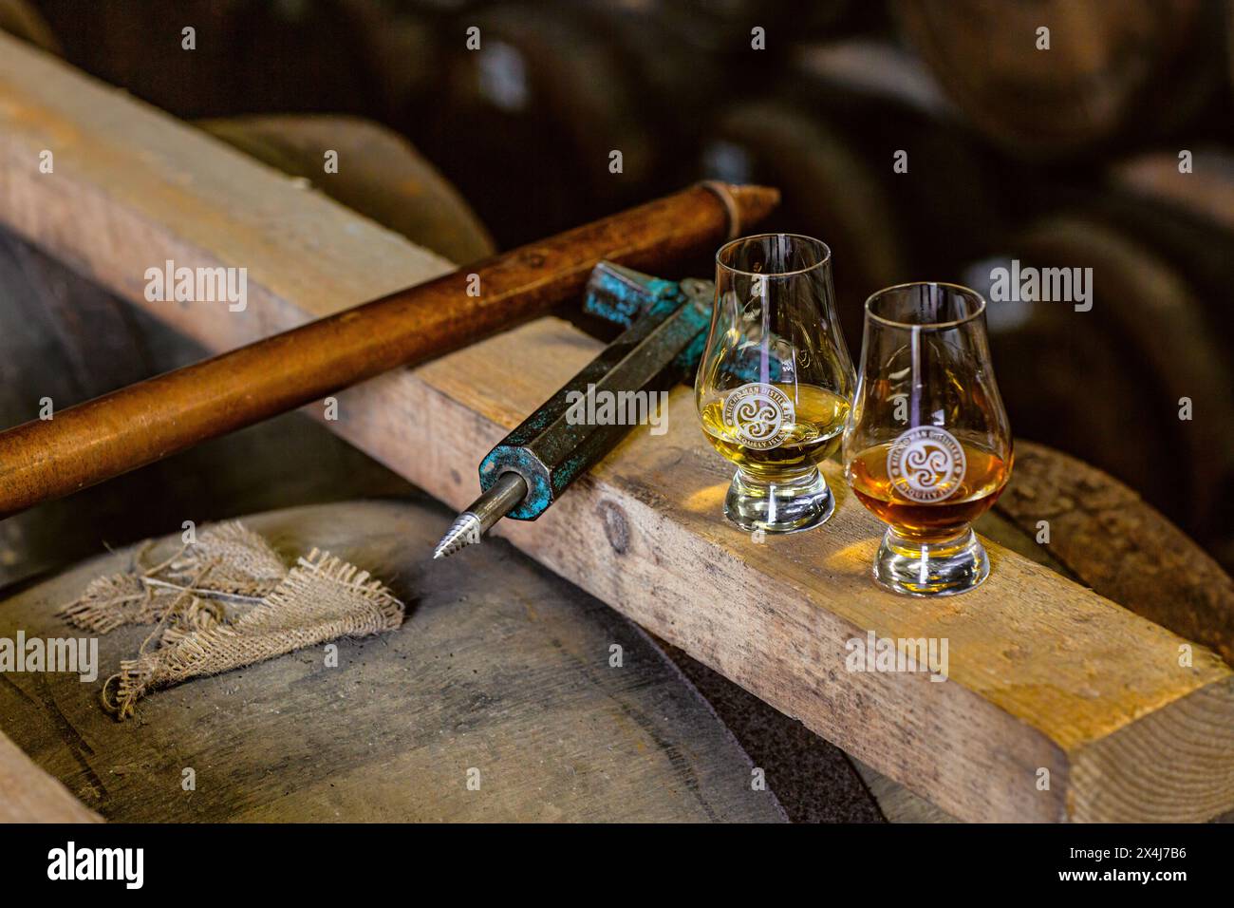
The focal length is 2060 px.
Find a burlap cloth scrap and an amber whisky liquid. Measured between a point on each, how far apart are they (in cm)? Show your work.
Burlap cloth scrap: at (226, 609), depth ≈ 87.9 cm
Amber whisky liquid: at (929, 513), depth ≈ 74.7 cm
Gap across the image ≈ 28.3 cm
Depth gap = 87.9 - 74.7 = 13.2 cm
Distance = √(gap across the image² + depth gap²) = √(28.3² + 13.2²) = 31.2 cm
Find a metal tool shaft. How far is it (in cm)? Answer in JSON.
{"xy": [576, 403], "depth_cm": 85.2}
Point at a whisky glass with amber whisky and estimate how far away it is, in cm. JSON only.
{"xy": [926, 436], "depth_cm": 74.6}
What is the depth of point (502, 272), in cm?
98.3
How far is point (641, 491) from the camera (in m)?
0.83
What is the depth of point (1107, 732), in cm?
68.9
